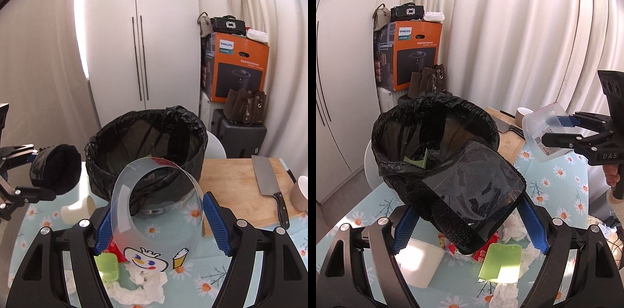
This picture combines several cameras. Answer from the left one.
Q1. How far are the orange box at (235, 66) and the white cup at (76, 208) from each other? Reply in plain English.
A1. Looks like 113.3 cm.

Q2. What's the depth to the cutting board at (240, 190)? Reply in plain English.
A2. Roughly 35.1 cm from the viewpoint.

Q3. Depth to the spot at (57, 167), please. Reply in plain English.
A3. I'd estimate 14.4 cm.

Q4. Is the cleaver at (268, 182) further back in the scene than the orange box at (235, 66)? Write 1 for yes and 0 for no.
A4. 0

Q5. Need depth of the white cup at (76, 208) from the camera. Reply in plain English.
A5. 30.7 cm.

Q6. For the spot at (94, 106) and the spot at (198, 135), how much farther from the camera is the first? Reply in plain English.
A6. Around 103.8 cm, I think.

